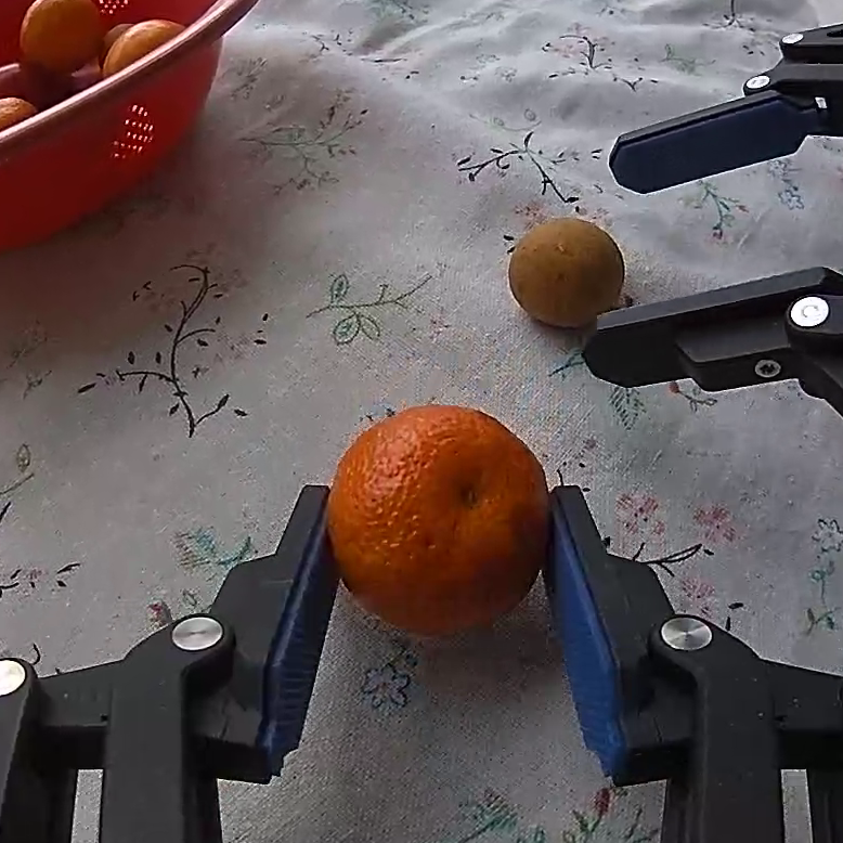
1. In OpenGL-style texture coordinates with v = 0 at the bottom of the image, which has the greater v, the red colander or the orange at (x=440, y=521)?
the red colander
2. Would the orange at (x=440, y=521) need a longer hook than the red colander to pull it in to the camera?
no
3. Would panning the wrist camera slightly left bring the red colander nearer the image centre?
yes
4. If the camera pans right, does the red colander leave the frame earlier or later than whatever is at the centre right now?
earlier
